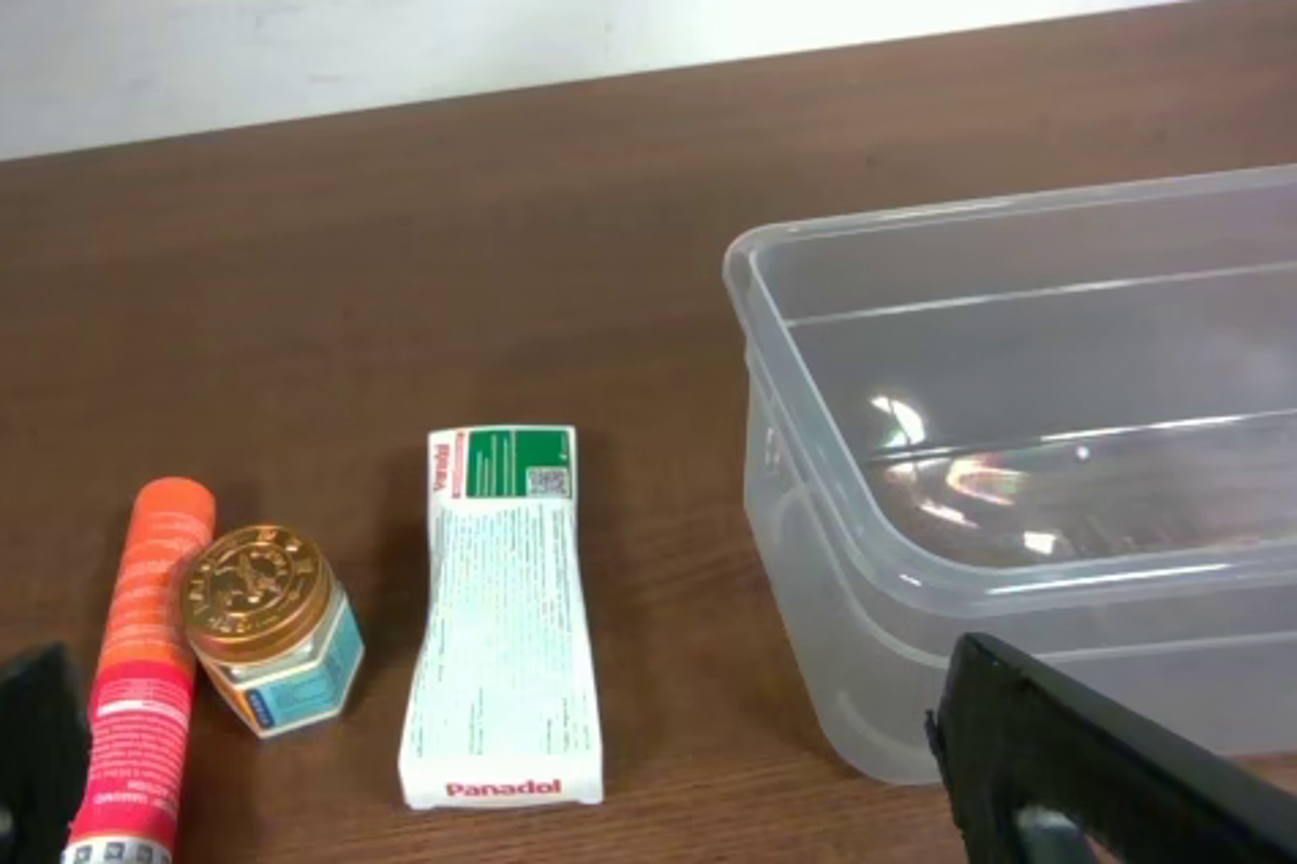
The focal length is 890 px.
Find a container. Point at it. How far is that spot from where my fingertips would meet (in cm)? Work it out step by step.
Where the fingertips would meet: at (512, 689), depth ≈ 9.5 cm
Container: at (273, 630), depth ≈ 23.1 cm
Ahead = object depth - fingertip depth = 23.1 - 9.5 = 13.6 cm
Right of the fingertips ≈ -6.4 cm
Down from the fingertips ≈ 3.3 cm
Straight-line distance = √(ahead² + right² + down²) = √(13.6² + (-6.4)² + 3.3²) = 15.4 cm
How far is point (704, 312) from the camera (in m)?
0.393
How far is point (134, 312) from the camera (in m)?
0.432
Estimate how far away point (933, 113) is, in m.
0.520
